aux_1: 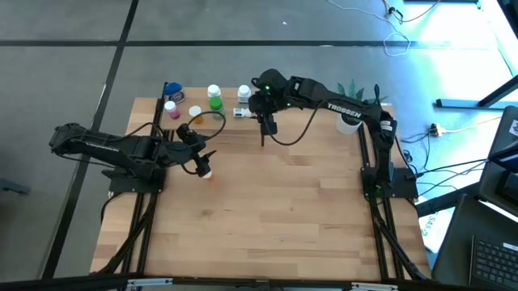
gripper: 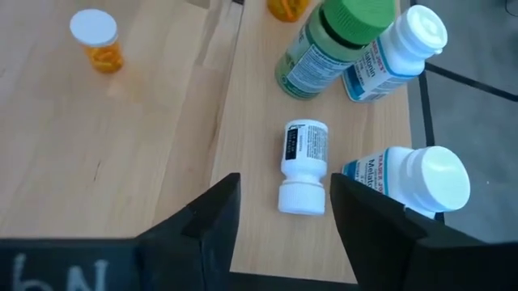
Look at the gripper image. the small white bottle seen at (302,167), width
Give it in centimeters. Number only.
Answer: 3.2
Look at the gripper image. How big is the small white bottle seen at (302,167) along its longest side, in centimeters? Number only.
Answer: 6.7
